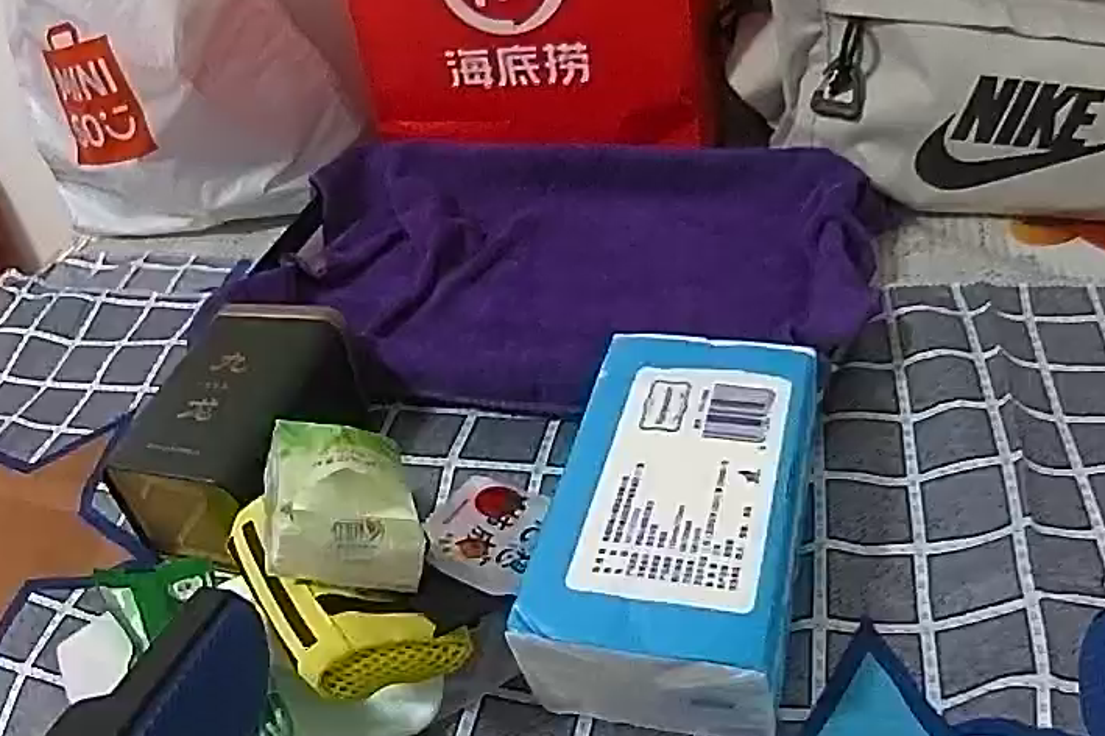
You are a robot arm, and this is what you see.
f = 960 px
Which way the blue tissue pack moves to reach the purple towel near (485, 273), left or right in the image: left.
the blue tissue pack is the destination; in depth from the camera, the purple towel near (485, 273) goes closer
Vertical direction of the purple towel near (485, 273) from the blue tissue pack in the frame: up
